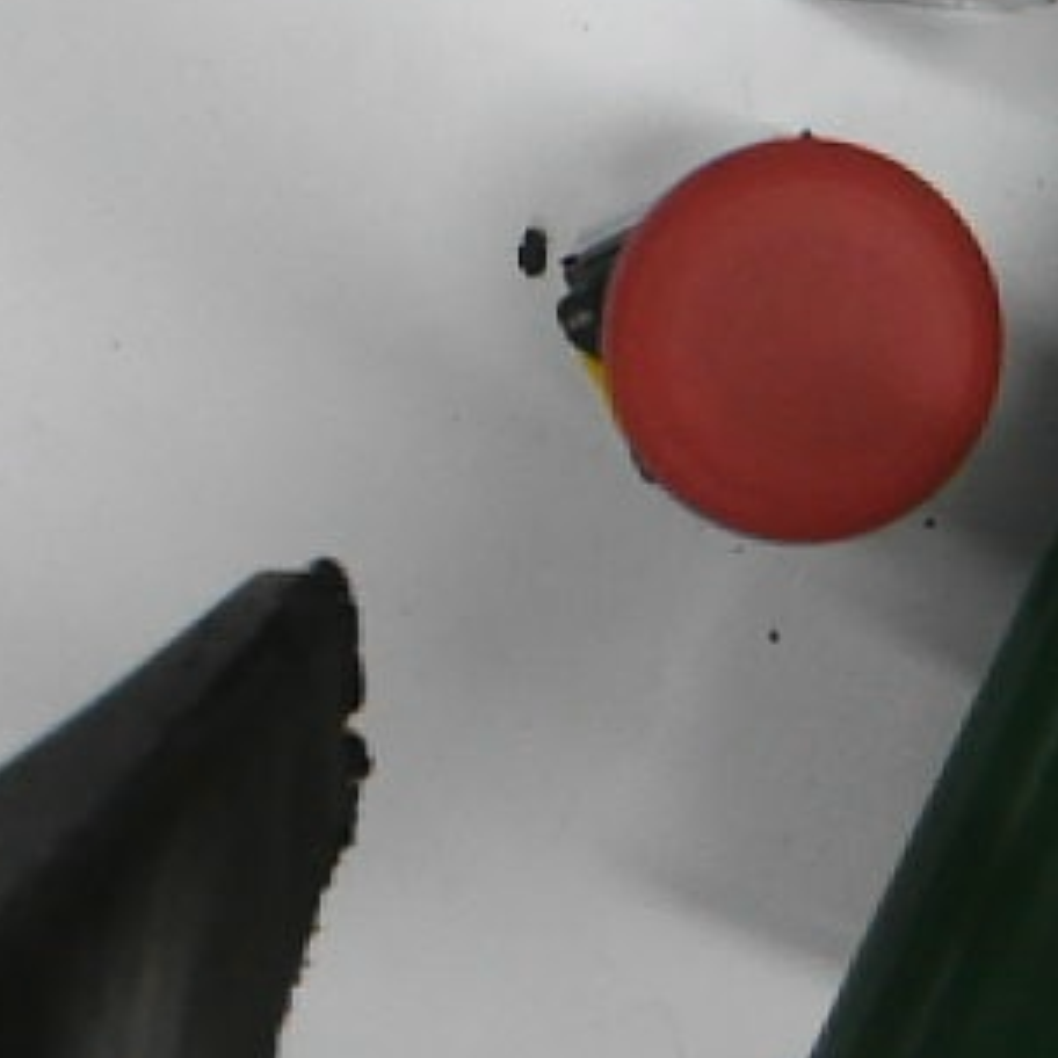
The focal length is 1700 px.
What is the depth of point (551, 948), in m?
0.23
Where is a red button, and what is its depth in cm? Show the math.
Pixel: (805, 314)
Edge pixels: (754, 146), (851, 535)
Apparent size = √((851 - 754)² + (535 - 146)²) = 401 px
Physical size ≈ 3.8 cm
Depth = focal length · physical size / apparent size = 1700 · 3.8 / 401 = 16.1 cm
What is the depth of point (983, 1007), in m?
0.17
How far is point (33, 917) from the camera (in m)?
0.07
